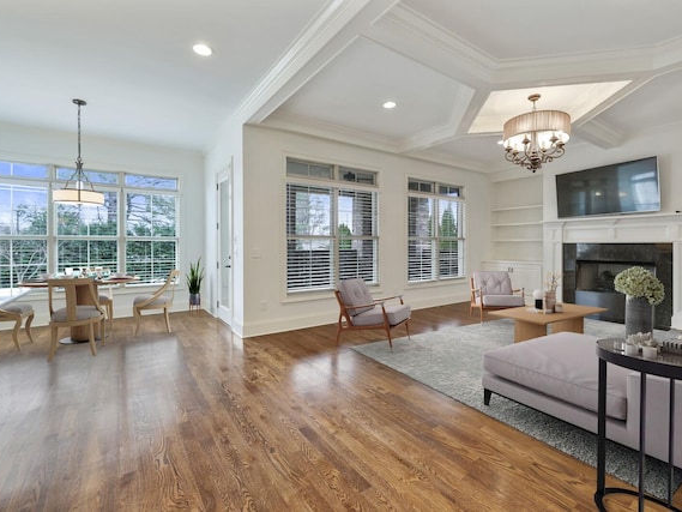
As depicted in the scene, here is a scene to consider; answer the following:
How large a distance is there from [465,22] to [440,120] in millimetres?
2184

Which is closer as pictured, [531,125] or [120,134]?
[531,125]

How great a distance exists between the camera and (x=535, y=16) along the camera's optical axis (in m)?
2.65

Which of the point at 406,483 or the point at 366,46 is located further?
the point at 366,46

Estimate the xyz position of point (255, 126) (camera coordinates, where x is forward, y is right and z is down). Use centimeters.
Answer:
(470, -117, -178)

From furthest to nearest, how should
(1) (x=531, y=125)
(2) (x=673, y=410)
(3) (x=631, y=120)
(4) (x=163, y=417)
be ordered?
(3) (x=631, y=120) → (1) (x=531, y=125) → (4) (x=163, y=417) → (2) (x=673, y=410)

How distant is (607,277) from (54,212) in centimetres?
919

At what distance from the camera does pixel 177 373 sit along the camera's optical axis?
336 centimetres

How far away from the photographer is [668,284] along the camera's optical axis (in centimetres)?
495

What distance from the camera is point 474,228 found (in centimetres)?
754

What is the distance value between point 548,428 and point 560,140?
3063 millimetres

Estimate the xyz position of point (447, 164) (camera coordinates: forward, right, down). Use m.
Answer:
(6.86, 2.17, -1.85)

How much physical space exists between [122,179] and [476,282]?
6.40 m

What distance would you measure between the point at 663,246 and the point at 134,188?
857cm

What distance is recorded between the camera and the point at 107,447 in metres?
2.13

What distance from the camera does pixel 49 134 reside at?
212 inches

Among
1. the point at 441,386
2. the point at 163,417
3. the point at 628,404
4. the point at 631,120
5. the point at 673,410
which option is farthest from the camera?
the point at 631,120

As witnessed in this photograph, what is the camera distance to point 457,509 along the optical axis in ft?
5.25

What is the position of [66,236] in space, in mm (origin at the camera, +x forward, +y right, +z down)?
(5563, -4430, -309)

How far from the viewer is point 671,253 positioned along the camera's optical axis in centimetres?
490

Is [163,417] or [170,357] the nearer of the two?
[163,417]

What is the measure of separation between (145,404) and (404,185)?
516 cm

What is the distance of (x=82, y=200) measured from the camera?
4368 mm
